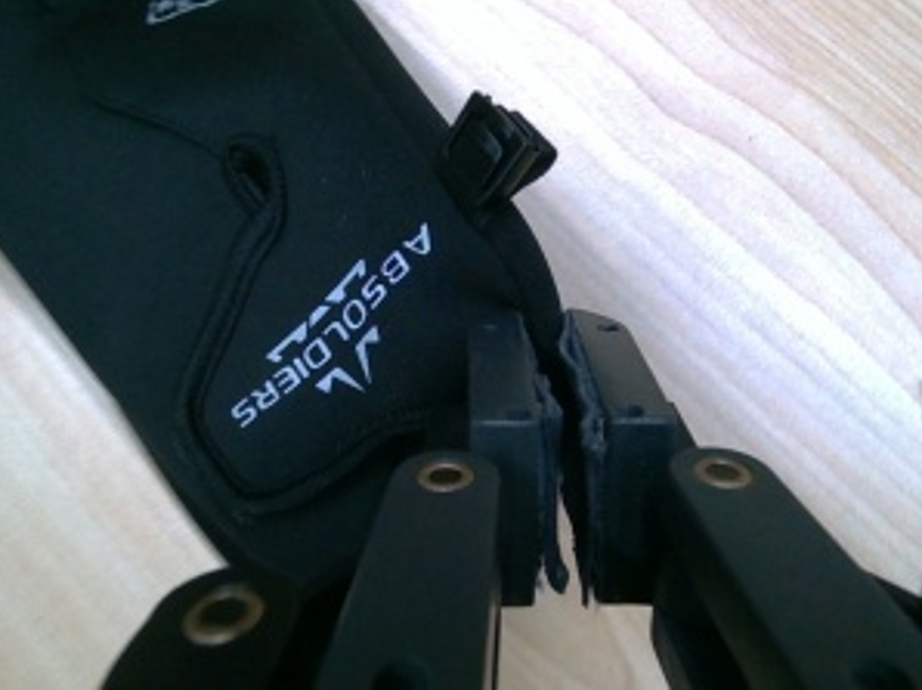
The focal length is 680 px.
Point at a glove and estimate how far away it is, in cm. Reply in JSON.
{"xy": [153, 103], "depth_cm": 16.4}
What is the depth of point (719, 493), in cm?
6.6
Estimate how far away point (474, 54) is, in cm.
18.2
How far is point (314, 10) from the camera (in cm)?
16.8
